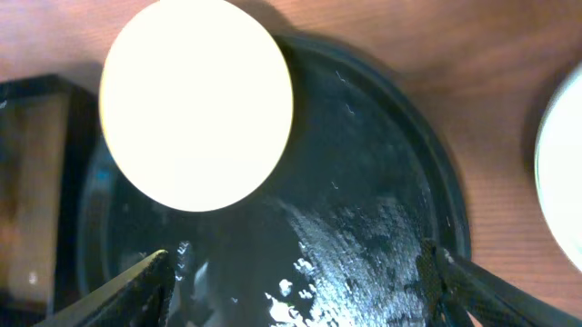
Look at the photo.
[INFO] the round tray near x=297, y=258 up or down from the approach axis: down
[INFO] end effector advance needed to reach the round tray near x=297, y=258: 5 in
